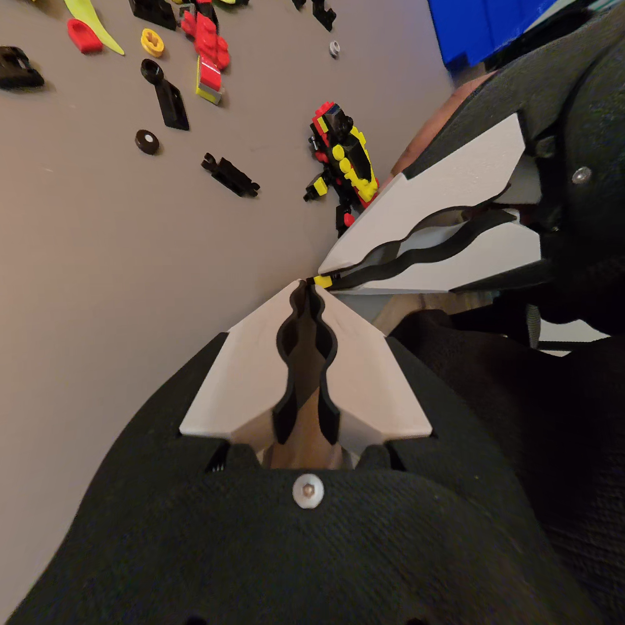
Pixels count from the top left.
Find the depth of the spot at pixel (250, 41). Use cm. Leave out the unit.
14.0
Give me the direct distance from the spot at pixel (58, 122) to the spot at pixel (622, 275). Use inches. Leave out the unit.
15.6
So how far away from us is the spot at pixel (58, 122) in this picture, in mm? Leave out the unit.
88
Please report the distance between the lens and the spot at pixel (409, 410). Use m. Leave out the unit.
0.070
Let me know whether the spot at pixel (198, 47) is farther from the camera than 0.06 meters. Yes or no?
Yes.
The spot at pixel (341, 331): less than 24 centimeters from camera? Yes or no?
Yes.
